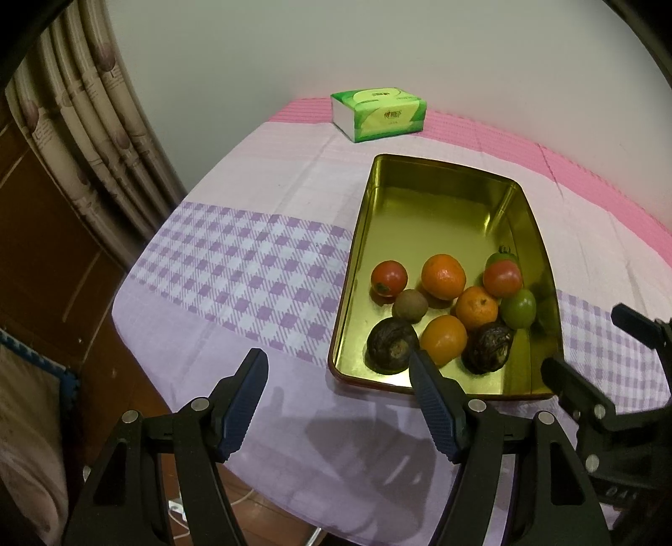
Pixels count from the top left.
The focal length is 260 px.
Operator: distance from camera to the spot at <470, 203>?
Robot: 10.7 in
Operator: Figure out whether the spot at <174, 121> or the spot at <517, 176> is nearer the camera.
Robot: the spot at <517, 176>
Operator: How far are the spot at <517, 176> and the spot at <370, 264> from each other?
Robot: 11.9 in
